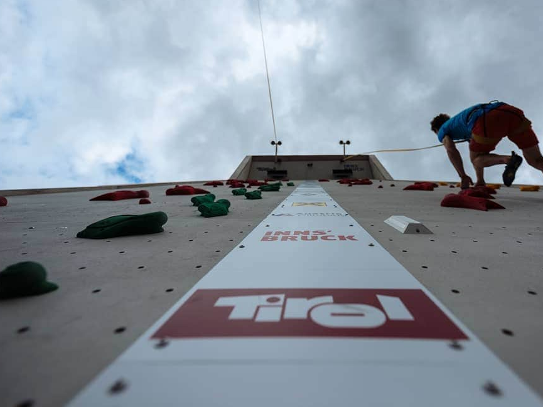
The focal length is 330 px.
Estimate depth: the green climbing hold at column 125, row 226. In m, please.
about 1.05 m
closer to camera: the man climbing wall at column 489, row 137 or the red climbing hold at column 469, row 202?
the red climbing hold
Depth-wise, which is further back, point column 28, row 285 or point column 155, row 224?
point column 155, row 224
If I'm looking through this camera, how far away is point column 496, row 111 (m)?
about 1.97 m
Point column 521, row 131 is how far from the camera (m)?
about 1.96 m
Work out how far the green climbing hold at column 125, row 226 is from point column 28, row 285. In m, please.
about 0.36 m
